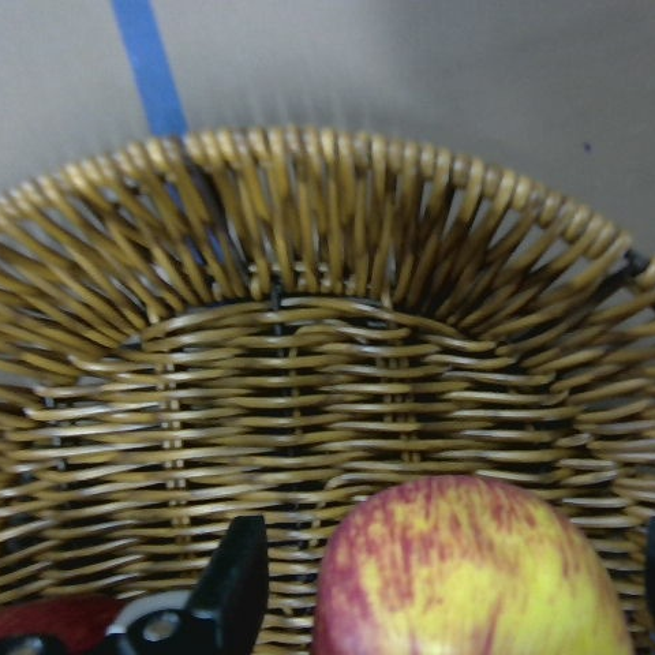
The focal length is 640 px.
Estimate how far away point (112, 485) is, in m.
0.182
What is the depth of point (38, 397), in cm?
17.6
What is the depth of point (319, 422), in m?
0.177
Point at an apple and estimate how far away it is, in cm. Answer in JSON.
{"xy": [449, 565], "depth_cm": 10.6}
